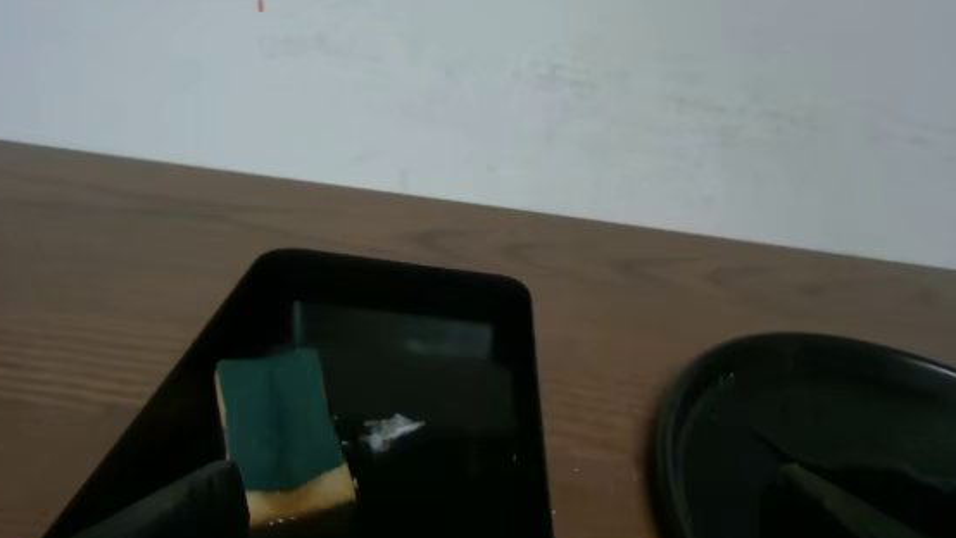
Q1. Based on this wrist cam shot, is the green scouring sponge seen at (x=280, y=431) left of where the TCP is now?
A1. Yes

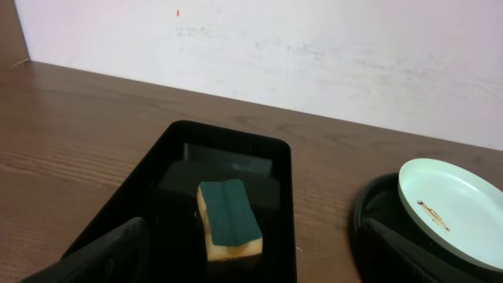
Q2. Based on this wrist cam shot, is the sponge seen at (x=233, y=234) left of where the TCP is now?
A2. Yes

